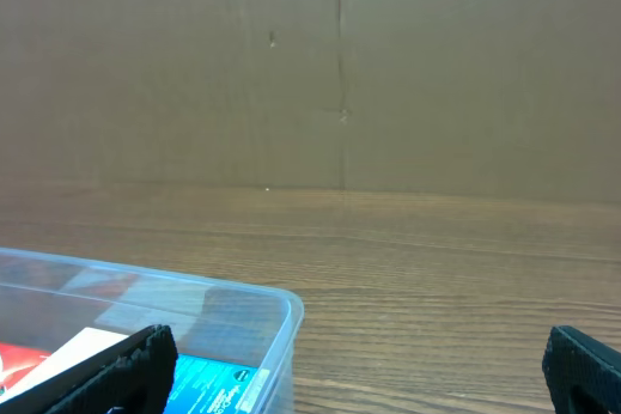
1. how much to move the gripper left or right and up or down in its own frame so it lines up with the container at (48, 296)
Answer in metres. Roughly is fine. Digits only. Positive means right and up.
-0.25, -0.12
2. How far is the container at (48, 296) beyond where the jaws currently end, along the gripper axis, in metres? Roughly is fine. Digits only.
0.18
